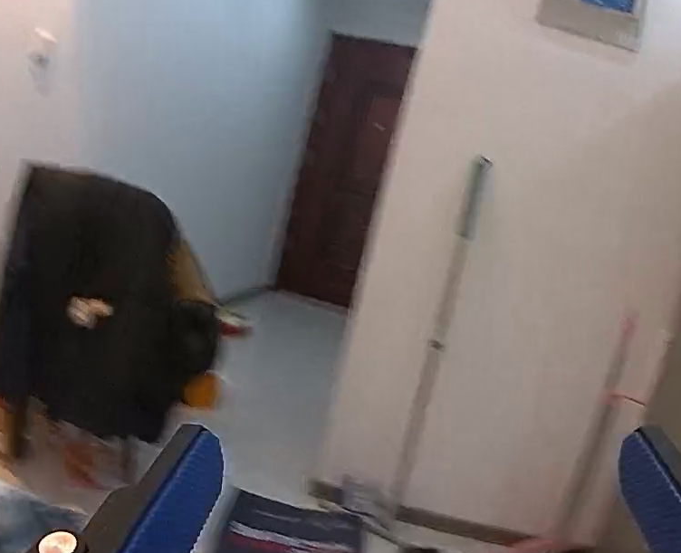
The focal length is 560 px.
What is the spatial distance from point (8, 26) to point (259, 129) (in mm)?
2256

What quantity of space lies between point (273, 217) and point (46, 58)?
108.17 inches

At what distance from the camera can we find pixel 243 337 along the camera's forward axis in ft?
10.627

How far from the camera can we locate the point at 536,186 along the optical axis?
59.51 inches

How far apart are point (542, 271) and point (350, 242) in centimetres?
285.9

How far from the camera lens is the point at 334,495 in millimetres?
1756

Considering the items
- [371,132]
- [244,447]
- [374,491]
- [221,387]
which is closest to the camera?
[374,491]

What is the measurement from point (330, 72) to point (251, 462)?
332.8cm

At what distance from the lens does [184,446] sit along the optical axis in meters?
0.108

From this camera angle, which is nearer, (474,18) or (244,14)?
(474,18)

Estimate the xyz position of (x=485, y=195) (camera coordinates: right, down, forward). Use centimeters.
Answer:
(41.5, -23.3, 155.3)

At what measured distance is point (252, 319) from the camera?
3.641 meters

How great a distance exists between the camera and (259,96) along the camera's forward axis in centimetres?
346.9

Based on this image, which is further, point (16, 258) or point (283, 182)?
point (283, 182)

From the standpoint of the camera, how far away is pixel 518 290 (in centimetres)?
154.6

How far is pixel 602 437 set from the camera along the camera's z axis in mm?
1317

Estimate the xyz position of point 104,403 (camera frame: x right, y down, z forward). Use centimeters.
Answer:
(-61.1, 31.7, 131.1)

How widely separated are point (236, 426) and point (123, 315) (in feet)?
3.212

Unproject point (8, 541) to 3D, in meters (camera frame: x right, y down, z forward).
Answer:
(-0.236, 0.178, 0.302)

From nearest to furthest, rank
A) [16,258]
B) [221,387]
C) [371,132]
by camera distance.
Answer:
1. [16,258]
2. [221,387]
3. [371,132]

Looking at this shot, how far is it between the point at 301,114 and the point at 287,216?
82.8 cm

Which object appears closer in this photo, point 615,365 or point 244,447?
point 615,365

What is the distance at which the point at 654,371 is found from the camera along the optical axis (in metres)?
1.449
